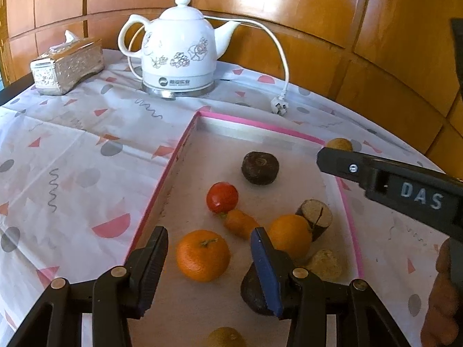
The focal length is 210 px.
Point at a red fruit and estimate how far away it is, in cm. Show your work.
Location: (222, 197)
Edges: (215, 212), (229, 183)
Size in pixels = √((229 - 215)² + (212 - 183)²) = 32 px
True size ≈ 2.9 cm
Depth = focal length · true size / size in pixels = 210 · 2.9 / 32 = 19.0 cm
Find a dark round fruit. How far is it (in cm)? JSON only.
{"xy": [260, 167], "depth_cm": 21.6}
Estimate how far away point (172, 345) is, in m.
0.110
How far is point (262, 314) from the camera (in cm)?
12.8
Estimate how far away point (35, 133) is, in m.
0.261
